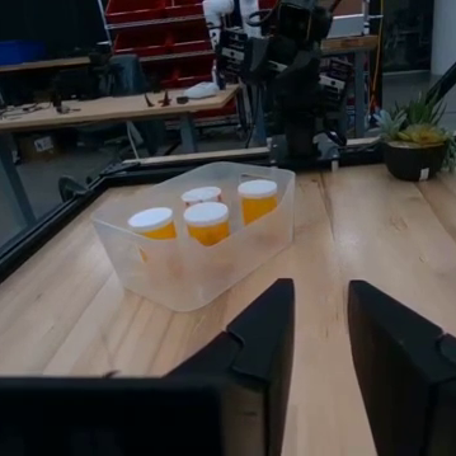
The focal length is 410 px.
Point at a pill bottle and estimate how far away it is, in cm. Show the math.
Location: (206, 215)
Edge pixels: (187, 224), (229, 224)
Apparent size = 229 − 187 = 42 px
Physical size ≈ 4.2 cm
Depth = focal length × physical size / apparent size = 410 × 4.2 / 42 = 41.0 cm
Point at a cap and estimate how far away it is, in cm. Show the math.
Location: (153, 219)
Edge pixels: (130, 226), (172, 212)
Apparent size = √((172 − 130)² + (226 − 212)²) = 44 px
Physical size ≈ 4.4 cm
Depth = focal length × physical size / apparent size = 410 × 4.4 / 44 = 41.0 cm
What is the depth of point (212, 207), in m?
0.433
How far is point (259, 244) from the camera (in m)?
0.444
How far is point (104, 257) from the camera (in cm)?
50.7
